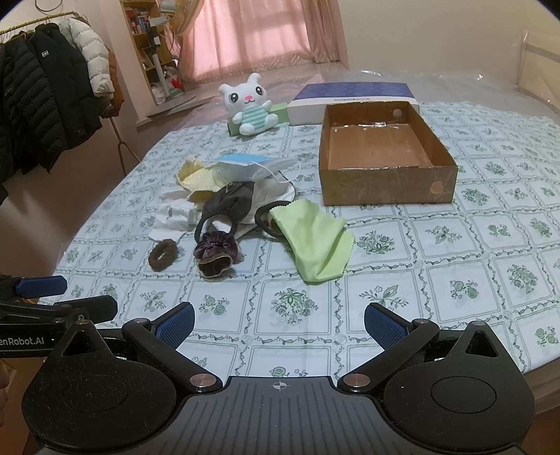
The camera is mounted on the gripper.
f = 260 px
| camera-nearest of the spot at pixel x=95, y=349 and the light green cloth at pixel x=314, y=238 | spot at pixel x=95, y=349 |
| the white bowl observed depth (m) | not in view |
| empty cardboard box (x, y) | x=385, y=188 |
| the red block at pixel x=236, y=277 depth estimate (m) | no red block in this image |
